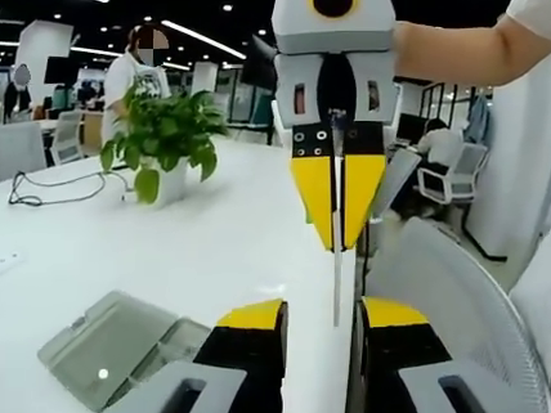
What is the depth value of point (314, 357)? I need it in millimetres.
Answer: About 288 mm from the camera.
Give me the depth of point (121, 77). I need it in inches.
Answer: Somewhere near 49.4 in.
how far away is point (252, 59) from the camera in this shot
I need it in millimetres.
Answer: Around 1844 mm.
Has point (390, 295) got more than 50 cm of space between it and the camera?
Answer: no
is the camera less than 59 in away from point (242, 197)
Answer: yes
